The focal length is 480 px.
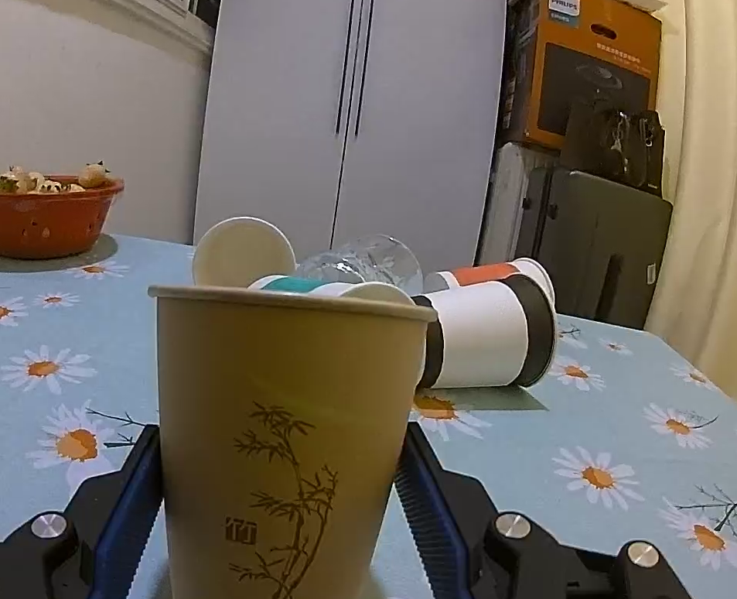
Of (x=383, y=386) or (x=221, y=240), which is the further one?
(x=221, y=240)

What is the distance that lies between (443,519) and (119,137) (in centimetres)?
126.8

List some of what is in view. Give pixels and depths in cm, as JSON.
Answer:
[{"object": "black-banded cup", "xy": [489, 330], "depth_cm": 27.0}]

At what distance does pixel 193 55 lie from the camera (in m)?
1.383

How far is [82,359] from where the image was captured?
233 millimetres

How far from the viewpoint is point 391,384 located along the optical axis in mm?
95

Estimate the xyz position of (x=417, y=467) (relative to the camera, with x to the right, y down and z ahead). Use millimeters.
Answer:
(12, 37, 101)

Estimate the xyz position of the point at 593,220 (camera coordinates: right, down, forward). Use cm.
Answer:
(57.2, -19.6, 108.9)

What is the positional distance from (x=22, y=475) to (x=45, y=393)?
0.218 ft

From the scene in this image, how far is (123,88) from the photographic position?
3.344ft

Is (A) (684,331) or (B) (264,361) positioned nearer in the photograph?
(B) (264,361)

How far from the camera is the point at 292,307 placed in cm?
8.2

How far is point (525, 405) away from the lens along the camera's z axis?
28.9cm

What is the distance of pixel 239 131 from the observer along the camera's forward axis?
1.542 metres

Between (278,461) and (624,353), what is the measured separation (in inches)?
17.85

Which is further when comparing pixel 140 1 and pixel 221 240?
pixel 140 1

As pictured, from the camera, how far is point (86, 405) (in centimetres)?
19.2

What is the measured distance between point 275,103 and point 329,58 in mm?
246
